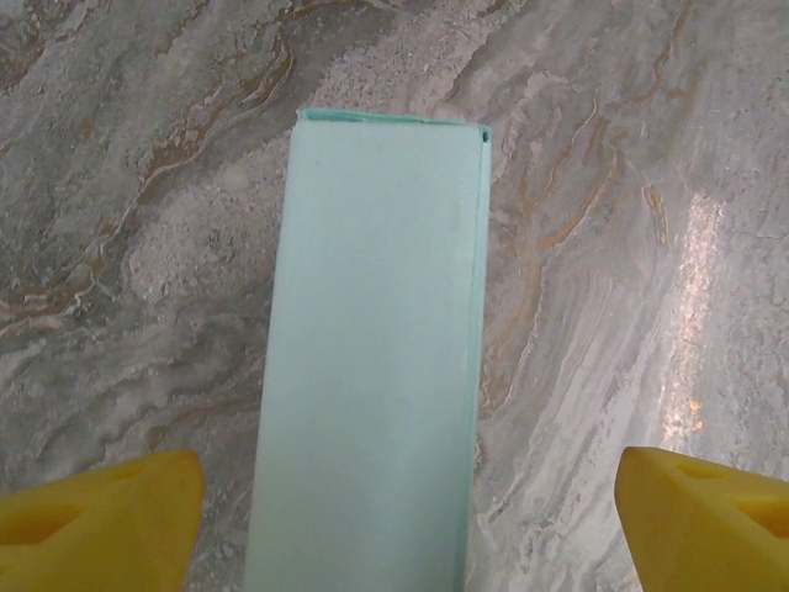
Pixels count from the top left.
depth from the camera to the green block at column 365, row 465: 9.0 cm
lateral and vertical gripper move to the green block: 0.8 cm left, then 0.4 cm up
